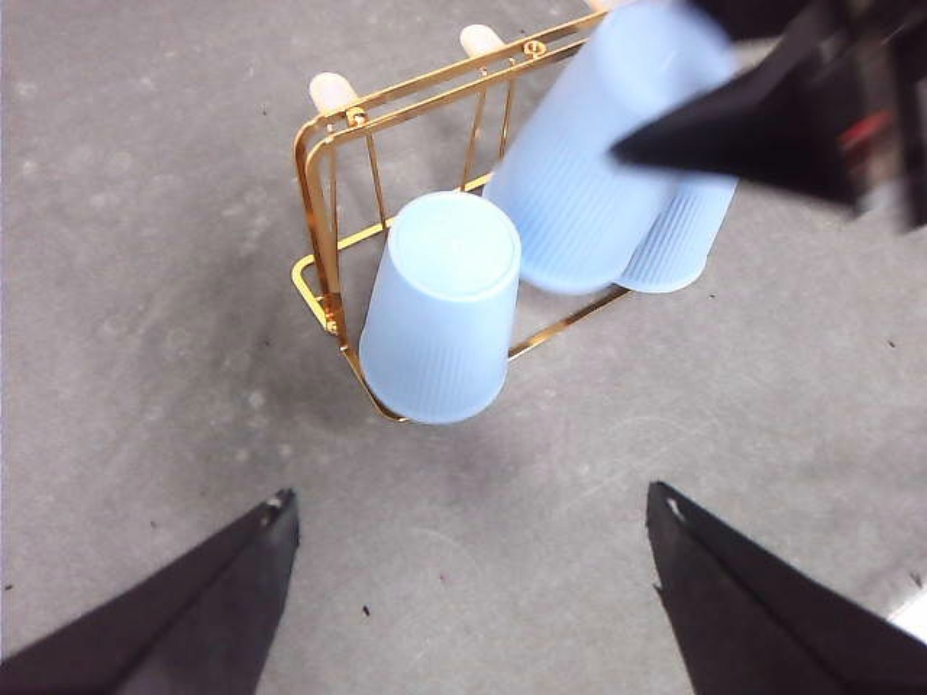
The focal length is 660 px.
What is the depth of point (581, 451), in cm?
40.4
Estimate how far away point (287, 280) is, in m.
0.431
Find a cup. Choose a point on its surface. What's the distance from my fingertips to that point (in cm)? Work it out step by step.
Where the fingertips would meet: pixel (479, 506), depth ≈ 12.3 cm
Cup: pixel (436, 336), depth ≈ 24.6 cm
Forward = object depth − fingertip depth = 24.6 − 12.3 = 12.3 cm
Right of the fingertips ≈ -1.5 cm
Down from the fingertips ≈ -3.4 cm
Straight-line distance = √(forward² + right² + down²) = √(12.3² + (-1.5)² + (-3.4)²) = 12.8 cm
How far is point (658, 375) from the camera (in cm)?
43.3
